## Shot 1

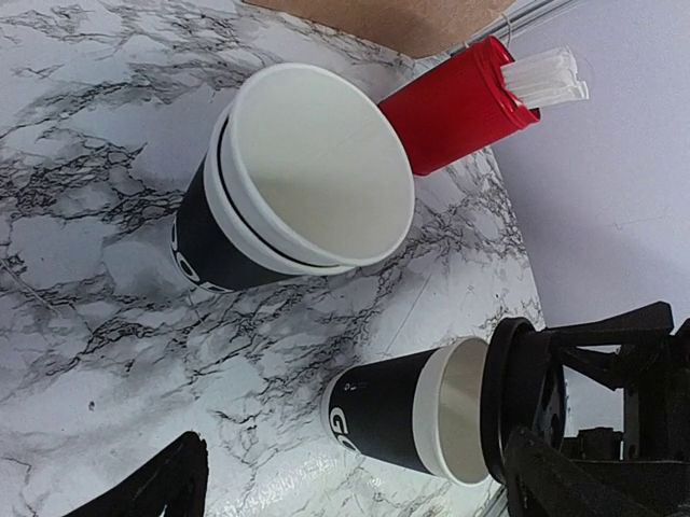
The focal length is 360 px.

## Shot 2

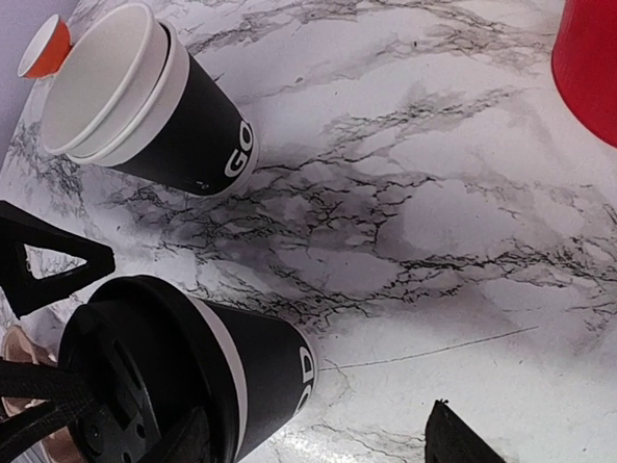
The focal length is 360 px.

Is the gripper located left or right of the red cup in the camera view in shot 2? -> Left
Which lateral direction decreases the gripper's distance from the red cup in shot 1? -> Right
